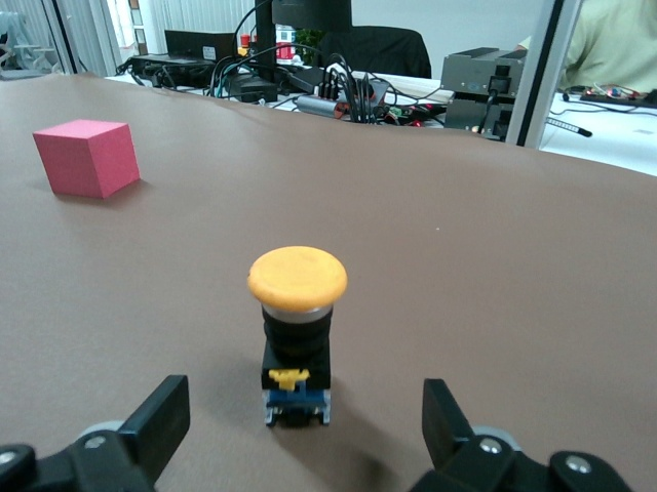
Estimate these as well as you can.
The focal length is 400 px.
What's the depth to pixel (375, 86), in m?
0.812 metres.
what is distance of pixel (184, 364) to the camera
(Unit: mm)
209 millimetres.
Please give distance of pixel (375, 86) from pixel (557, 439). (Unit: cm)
76.3 centimetres.
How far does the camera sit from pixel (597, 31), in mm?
1443 millimetres.
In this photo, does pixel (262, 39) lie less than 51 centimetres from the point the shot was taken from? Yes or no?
No.
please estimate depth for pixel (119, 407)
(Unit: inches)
7.3 inches.
